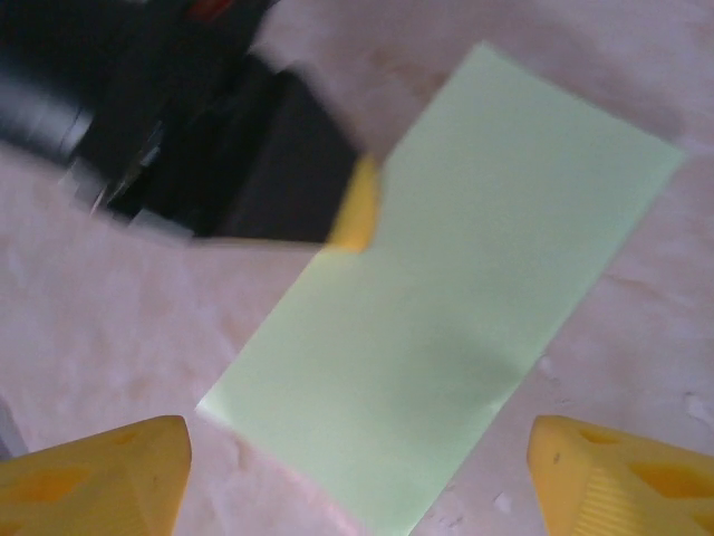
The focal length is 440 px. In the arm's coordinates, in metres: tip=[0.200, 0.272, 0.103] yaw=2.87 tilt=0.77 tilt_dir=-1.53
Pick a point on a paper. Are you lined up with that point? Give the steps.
Paper: at (470, 313)
Where the gripper would land if lowered vertically: (423, 418)
Gap right in the image ≈ 0.021 m
Gap up in the image ≈ 0.043 m
Image right, in the arm's axes = (cos(yaw), sin(yaw)) = (cos(2.87), sin(2.87)) = (-0.963, 0.268)
Image up, in the arm's axes = (-sin(yaw), cos(yaw)) = (-0.268, -0.963)
Move = gap right · image right + gap up · image up = 0.021 · (-0.963, 0.268) + 0.043 · (-0.268, -0.963) = (-0.032, -0.036) m
Goal = tip + move = (0.200, 0.272) + (-0.032, -0.036) = (0.168, 0.236) m
Distance to move = √((-0.032)² + (-0.036)²) = 0.048 m
Lined up (within 0.02 m)? 0.048 ≥ 0.02, so no
